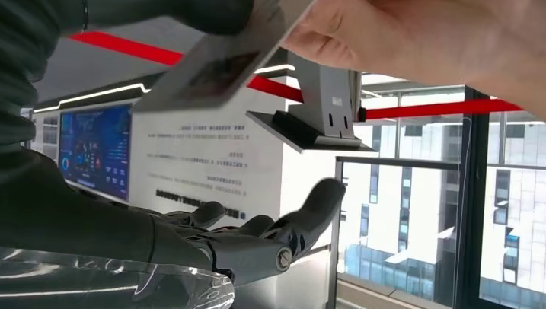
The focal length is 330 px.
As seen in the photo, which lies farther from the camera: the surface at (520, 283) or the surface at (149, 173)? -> the surface at (149, 173)
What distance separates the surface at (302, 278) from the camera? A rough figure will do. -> 3.5 metres
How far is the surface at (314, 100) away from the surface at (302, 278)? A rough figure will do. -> 2.8 metres
